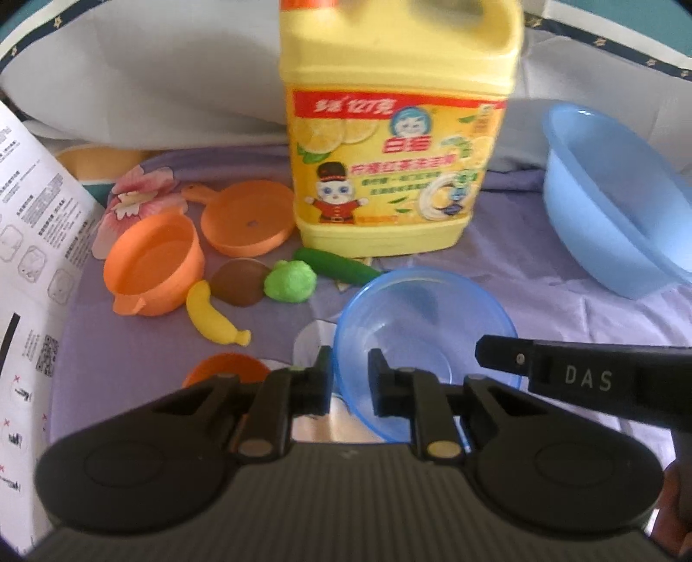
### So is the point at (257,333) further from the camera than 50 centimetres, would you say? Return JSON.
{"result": false}

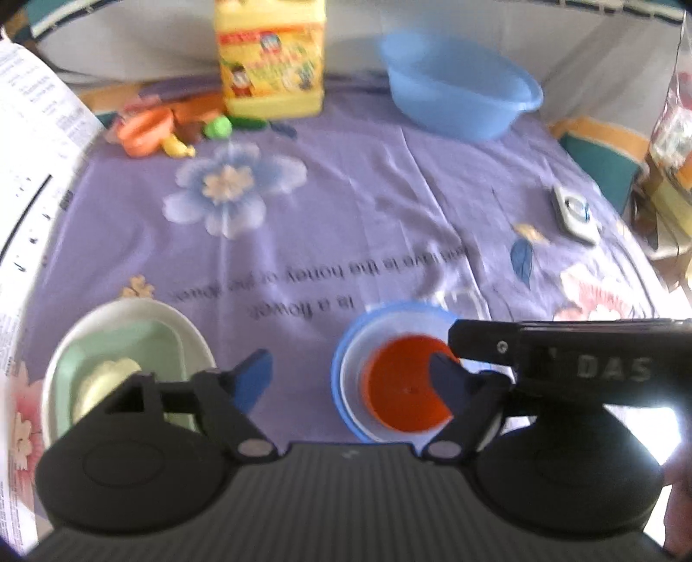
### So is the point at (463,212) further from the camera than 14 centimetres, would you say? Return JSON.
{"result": true}

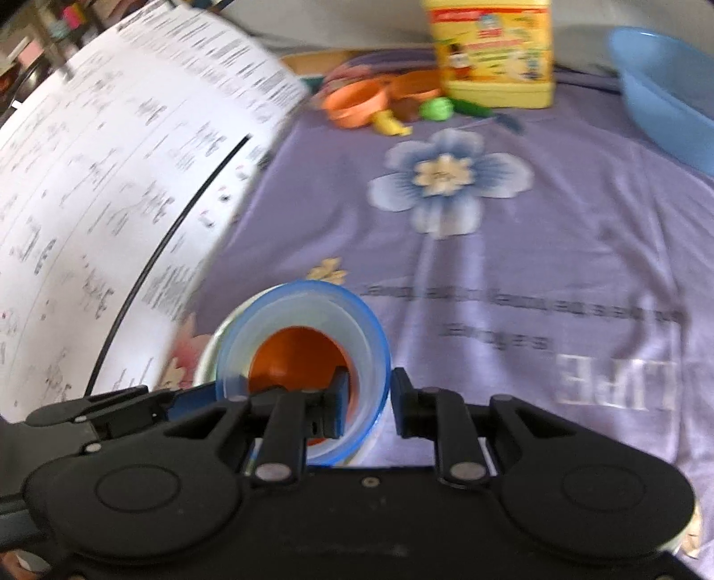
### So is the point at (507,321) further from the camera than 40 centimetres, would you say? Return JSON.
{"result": false}

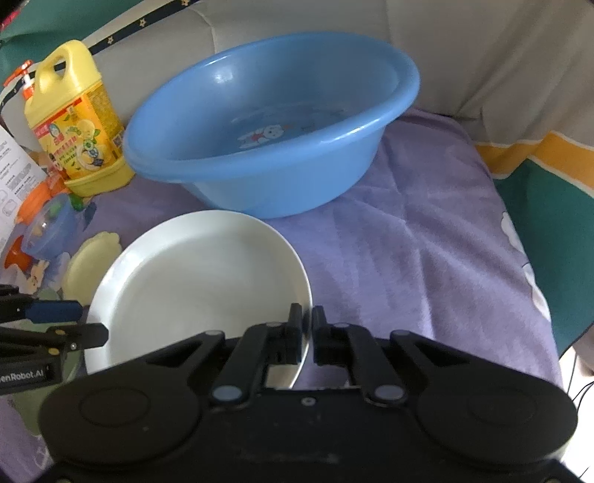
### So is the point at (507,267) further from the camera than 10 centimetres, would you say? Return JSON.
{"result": true}

